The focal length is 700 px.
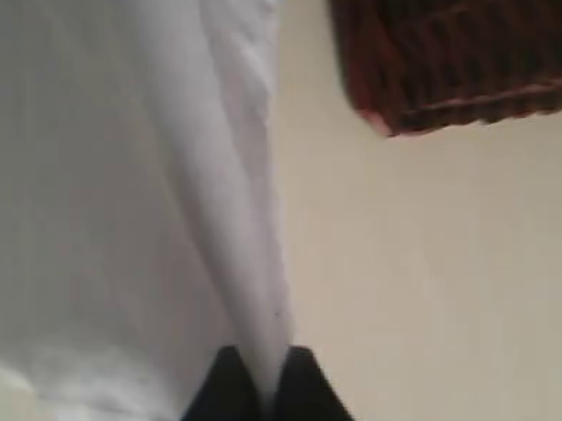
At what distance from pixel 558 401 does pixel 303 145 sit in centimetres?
25.9

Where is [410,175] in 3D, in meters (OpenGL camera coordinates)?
(0.071, 0.019, -0.387)

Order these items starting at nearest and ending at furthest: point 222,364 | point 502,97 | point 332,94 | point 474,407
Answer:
1. point 222,364
2. point 502,97
3. point 332,94
4. point 474,407

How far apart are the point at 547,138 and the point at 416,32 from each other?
0.179 metres

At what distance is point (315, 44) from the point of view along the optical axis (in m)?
0.344

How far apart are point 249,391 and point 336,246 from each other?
0.270 metres

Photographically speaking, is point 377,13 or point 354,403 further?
point 354,403

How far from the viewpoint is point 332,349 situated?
0.370 meters

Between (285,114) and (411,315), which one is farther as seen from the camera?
(411,315)

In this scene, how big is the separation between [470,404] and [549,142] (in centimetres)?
17.1

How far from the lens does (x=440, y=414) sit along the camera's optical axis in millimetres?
412

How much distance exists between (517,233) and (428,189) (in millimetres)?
81

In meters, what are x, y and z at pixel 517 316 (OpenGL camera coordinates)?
(0.147, -0.066, -0.444)

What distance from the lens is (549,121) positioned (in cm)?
45.0

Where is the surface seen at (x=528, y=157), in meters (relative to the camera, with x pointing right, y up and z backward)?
(0.153, 0.033, -0.441)

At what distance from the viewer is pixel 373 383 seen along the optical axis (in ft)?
1.264

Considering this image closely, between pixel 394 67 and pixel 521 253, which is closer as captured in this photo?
pixel 394 67

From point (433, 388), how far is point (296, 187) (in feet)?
0.499

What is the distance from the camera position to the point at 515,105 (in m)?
0.296

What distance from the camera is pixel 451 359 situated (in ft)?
1.365

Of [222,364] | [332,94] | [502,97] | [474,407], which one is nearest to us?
[222,364]

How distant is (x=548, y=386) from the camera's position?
0.461 metres

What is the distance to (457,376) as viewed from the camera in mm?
419
